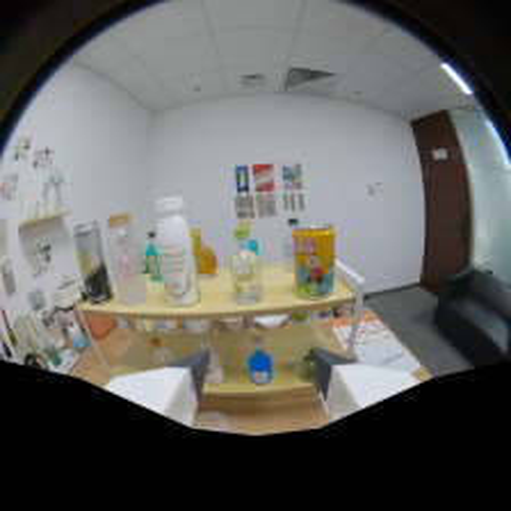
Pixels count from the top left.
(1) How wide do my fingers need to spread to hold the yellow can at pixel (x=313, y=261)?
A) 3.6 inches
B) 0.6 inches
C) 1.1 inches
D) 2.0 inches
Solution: D) 2.0 inches
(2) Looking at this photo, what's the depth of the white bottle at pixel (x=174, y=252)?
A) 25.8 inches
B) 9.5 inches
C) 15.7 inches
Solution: B) 9.5 inches
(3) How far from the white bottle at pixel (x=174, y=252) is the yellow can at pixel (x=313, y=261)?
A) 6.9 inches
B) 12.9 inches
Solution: A) 6.9 inches
